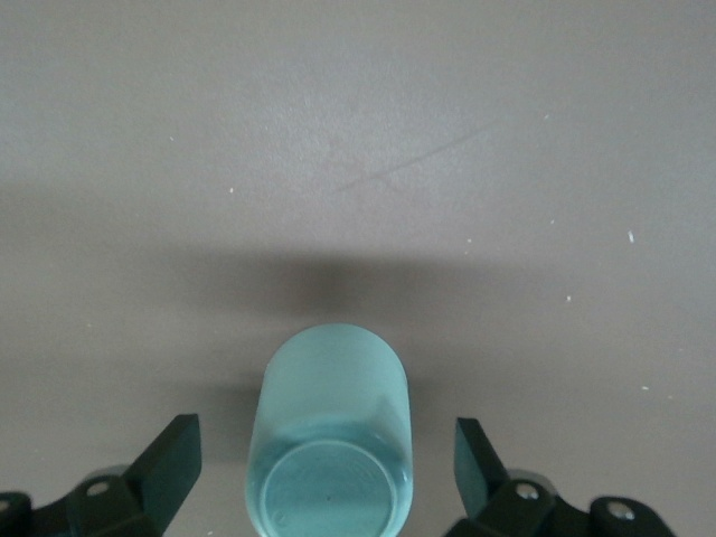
How far apart are the jaw tips and the light blue tapered cup?
(A) 2.8 cm (B) 7.9 cm (C) 13.2 cm (D) 4.7 cm
(A)
